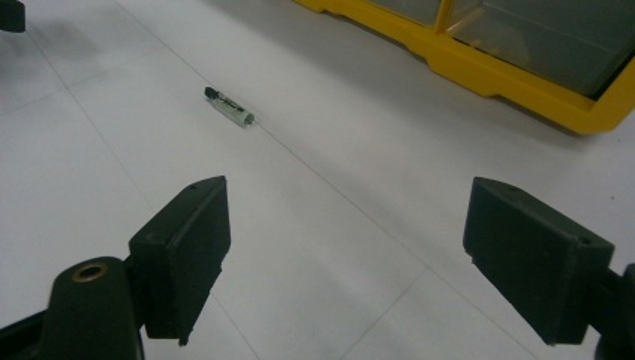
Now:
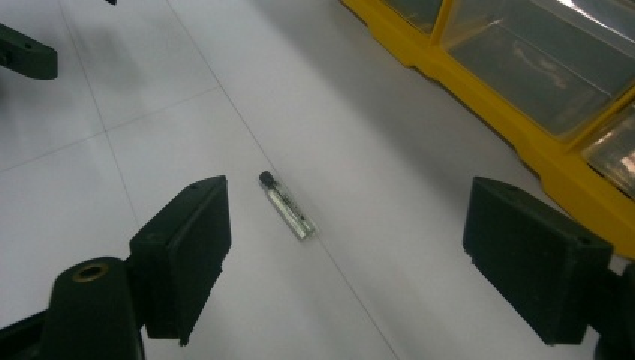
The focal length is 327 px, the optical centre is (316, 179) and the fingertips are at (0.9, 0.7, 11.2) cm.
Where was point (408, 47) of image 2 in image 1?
out of view
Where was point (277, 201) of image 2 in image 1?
[220, 104]
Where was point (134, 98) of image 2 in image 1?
[90, 63]
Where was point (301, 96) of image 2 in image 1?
[235, 42]
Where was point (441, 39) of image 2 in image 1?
out of view
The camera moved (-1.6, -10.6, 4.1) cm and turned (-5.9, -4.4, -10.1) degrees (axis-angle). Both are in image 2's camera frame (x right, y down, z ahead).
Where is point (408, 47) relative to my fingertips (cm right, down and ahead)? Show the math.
Same point in image 1: out of view, so can't triangulate
Estimated depth ≈ 26.2 cm
Right of the camera = (x - centre x) * depth / focal length = (408 - 316) * 26.2 / 327 = 7.4 cm
Down from the camera = (y - centre y) * depth / focal length = (47 - 179) * 26.2 / 327 = -10.6 cm
From the fingertips = (right, down, depth) - fingertips = (7.4, -10.6, 26.2) - (0.9, 0.7, 11.2) = (6.5, -11.3, 15.0) cm
Between the fingers? no
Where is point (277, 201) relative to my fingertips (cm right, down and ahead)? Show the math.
Same point in image 1: (220, 104)
Lens distortion: small
Without the rotation = (220, 104) rotated by (5.9, 4.4, 10.1) degrees = (262, 56)
Shift in y = 56 - 201 = -145 px
Pixels from centre = 56 - 179 = -123 px
Depth = (focal length * move down - pixels from centre * move ahead) / shift = (327 * (-10.6) - (-123) * 4.1) / (-145) = (-3466.2 - (-504.3)) / (-145) = -2961.9 / (-145) = 20.4 cm
Right of the camera = (x - centre x) * depth / focal length = (277 - 316) * 20.4 / 327 = -2.4 cm
Down from the camera = (y - centre y) * depth / focal length = (201 - 179) * 20.4 / 327 = 1.4 cm
From the fingertips = (right, down, depth) - fingertips = (-2.4, 1.4, 20.4) - (0.9, 0.7, 11.2) = (-3.3, 0.7, 9.2) cm
Between the fingers? no
